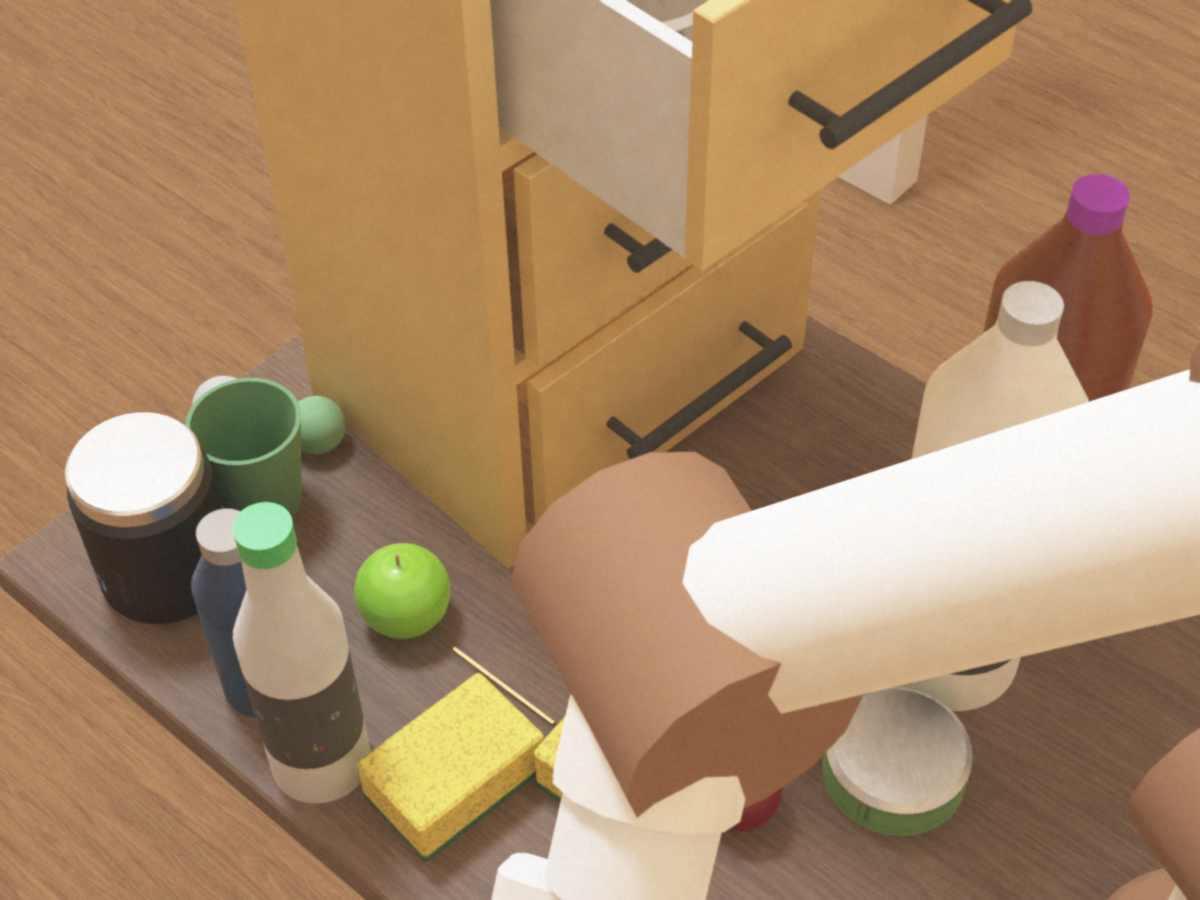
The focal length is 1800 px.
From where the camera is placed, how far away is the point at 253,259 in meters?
2.518

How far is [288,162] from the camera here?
3.563 ft

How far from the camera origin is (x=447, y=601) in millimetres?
1130

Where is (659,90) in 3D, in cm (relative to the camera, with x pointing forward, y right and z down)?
(80.7, 2.7, -16.1)

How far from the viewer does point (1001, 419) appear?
0.919 metres

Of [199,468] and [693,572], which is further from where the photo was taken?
[199,468]

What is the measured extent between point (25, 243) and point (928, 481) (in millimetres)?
2133

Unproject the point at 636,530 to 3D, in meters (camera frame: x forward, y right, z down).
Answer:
(0.722, 0.015, 0.032)

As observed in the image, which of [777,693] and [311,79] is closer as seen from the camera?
[777,693]

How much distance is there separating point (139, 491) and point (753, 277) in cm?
40.8

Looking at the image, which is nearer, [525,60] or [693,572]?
[693,572]

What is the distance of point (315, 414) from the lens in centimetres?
121.5

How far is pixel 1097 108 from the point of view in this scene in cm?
270.8

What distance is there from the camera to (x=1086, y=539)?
1.969 ft

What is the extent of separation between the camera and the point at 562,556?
2.411 ft

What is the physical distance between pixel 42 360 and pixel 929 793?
168.4 cm

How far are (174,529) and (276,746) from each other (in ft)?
0.499
